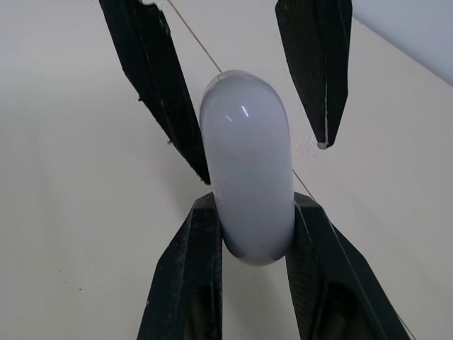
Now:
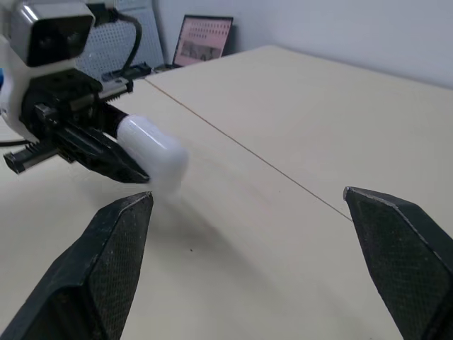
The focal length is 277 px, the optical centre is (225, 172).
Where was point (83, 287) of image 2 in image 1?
on the gripper
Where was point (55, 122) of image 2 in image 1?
out of view
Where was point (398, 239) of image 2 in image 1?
on the gripper
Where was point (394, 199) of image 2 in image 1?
on the gripper
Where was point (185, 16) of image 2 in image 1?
out of view
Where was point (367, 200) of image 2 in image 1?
on the gripper
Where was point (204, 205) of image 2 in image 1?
hidden
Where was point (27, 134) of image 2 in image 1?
out of view
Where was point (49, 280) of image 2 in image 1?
on the gripper
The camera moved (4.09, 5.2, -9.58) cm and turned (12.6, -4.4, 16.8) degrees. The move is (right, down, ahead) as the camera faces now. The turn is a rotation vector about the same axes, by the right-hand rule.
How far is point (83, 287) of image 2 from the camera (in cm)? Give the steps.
Match in image 1: it moves with the camera, so can't triangulate
Depth ≈ 5.5 cm
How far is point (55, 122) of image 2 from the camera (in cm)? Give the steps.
Match in image 1: out of view, so can't triangulate
Depth ≈ 17.5 cm
